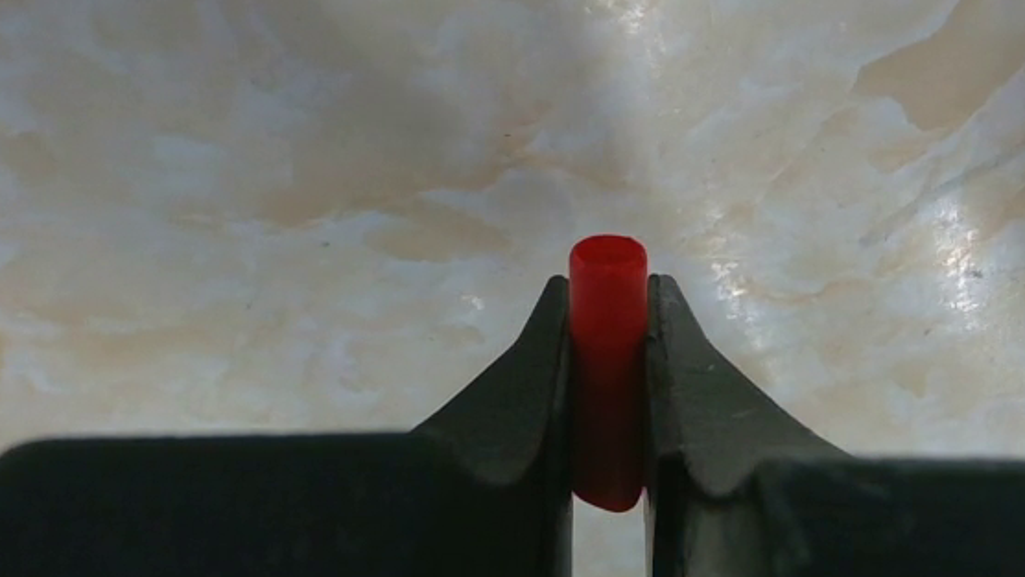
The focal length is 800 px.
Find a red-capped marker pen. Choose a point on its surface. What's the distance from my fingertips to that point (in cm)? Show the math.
Where the fingertips would meet: at (615, 295), depth ≈ 14.9 cm
Red-capped marker pen: at (605, 257), depth ≈ 10.7 cm
Ahead = object depth − fingertip depth = 10.7 − 14.9 = -4.2 cm
Right of the fingertips ≈ -0.1 cm
Down from the fingertips ≈ -1.1 cm
Total distance = √(ahead² + right² + down²) = √((-4.2)² + (-0.1)² + (-1.1)²) = 4.3 cm
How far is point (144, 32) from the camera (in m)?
0.131
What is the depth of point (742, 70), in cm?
15.6
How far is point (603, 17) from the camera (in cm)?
14.4
